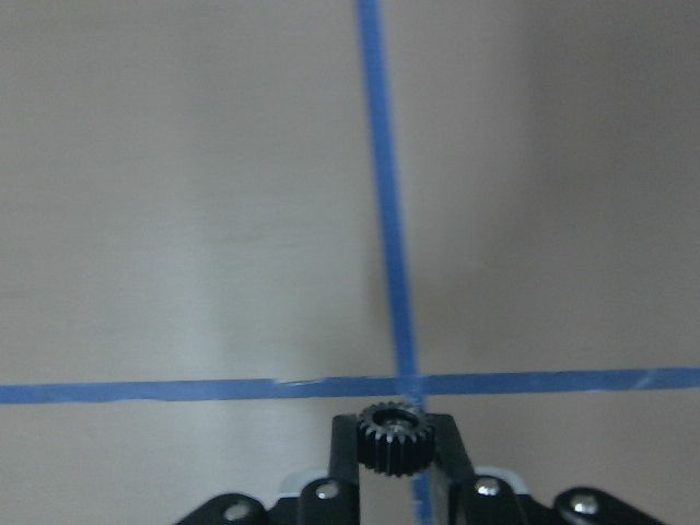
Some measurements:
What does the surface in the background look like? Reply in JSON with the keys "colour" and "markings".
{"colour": "greyish beige", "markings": "two crossing blue strips"}
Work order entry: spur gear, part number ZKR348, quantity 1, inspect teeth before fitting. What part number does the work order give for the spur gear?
Part number ZKR348
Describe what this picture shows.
A black gripper holds a small dark toothed gear above a plain greyish surface marked with crossing strips of blue tape.
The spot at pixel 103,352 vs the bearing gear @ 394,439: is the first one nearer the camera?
no
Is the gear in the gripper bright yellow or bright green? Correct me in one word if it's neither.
Black
